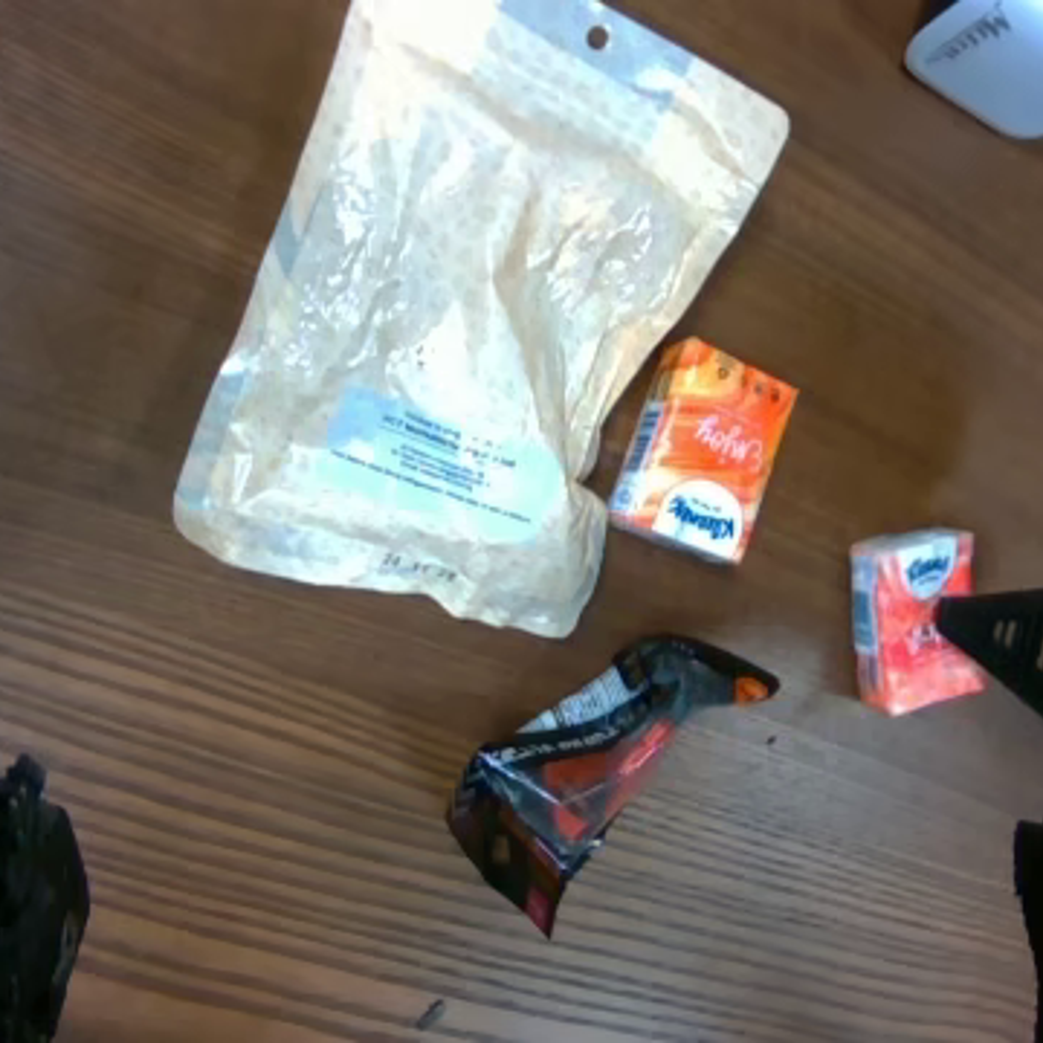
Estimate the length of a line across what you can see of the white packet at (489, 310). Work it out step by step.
Actual size ≈ 13.4 cm
Edge pixels: (275, 232), (640, 365)
Size in the image = √((640 - 275)² + (365 - 232)²) = 388 px
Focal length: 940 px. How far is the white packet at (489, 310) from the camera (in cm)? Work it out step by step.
Depth = focal length · actual size / size in the image = 940 · 13.4 / 388 = 32.5 cm
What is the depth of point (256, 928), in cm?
32.8
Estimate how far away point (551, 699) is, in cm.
36.5
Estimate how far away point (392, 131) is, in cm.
31.3
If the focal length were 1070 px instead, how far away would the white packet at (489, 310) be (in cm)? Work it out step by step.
Depth = focal length · actual size / size in the image = 1070 · 13.4 / 388 = 37.0 cm
